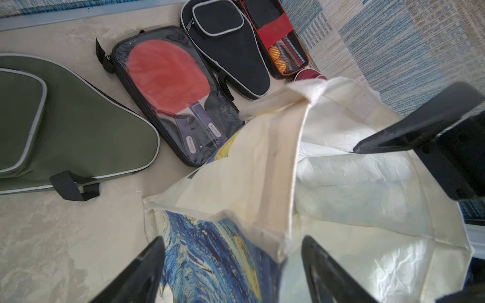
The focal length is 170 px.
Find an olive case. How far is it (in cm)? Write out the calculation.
Location: (65, 125)
Edge pixels: (80, 76), (80, 200)
Size in the image = 200 - 76 = 124 px
Real size ≈ 19.0 cm
Distance from the camera = focal length · real size / size in the image = 170 · 19.0 / 124 = 26.0 cm
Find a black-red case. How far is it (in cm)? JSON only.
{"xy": [278, 42], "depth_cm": 52.1}
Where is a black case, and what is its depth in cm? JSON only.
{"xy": [228, 47], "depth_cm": 42.4}
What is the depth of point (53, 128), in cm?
25.8
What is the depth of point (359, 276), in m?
0.231
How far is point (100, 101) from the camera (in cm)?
29.0
